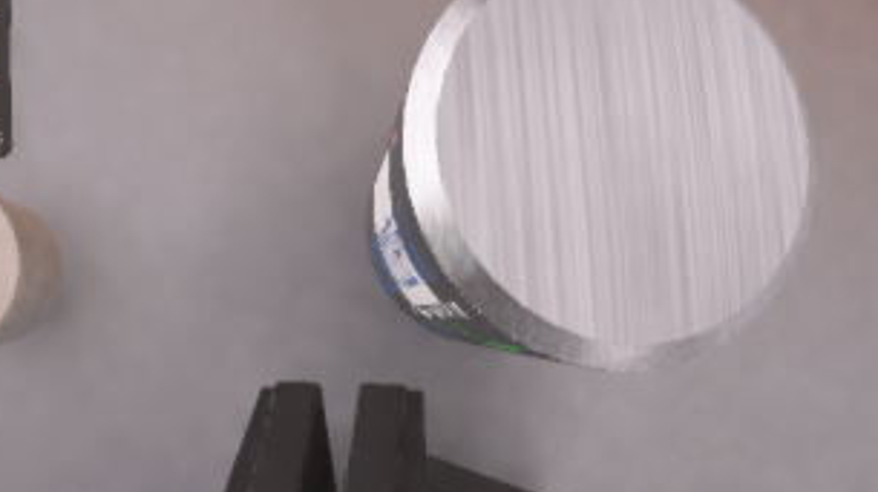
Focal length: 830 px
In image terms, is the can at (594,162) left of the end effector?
no
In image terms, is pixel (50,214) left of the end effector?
yes
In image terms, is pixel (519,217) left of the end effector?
no
